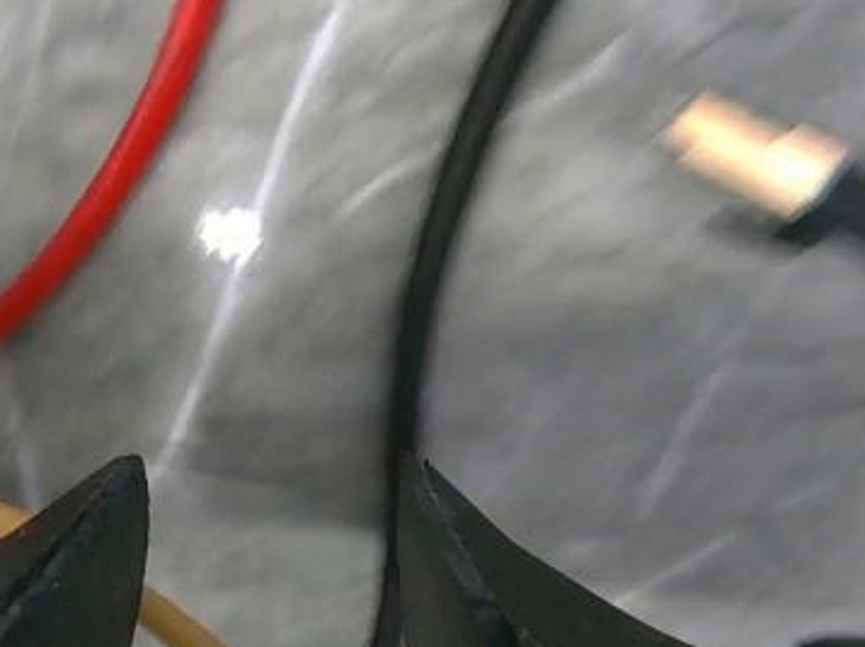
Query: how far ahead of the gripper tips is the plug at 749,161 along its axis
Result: Approximately 17 mm.
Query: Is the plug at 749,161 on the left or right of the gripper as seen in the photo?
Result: For the plug at 749,161, it's right.
